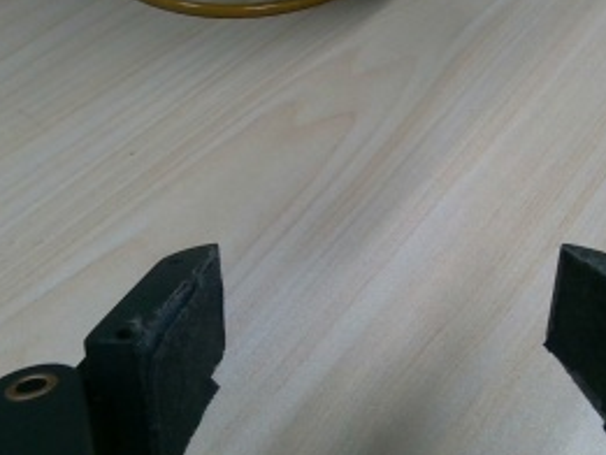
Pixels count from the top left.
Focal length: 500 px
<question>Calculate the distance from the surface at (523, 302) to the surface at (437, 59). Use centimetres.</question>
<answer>Looks like 11.2 centimetres.</answer>
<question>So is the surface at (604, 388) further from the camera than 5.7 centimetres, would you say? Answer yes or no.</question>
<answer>yes</answer>
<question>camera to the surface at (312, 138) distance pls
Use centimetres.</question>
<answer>Looks like 18.9 centimetres.</answer>
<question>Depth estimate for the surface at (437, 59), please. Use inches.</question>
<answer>The depth is 8.2 inches.</answer>
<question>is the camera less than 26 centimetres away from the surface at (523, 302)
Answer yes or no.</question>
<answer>yes</answer>
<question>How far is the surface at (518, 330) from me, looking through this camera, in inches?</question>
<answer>Estimated at 5.6 inches.</answer>
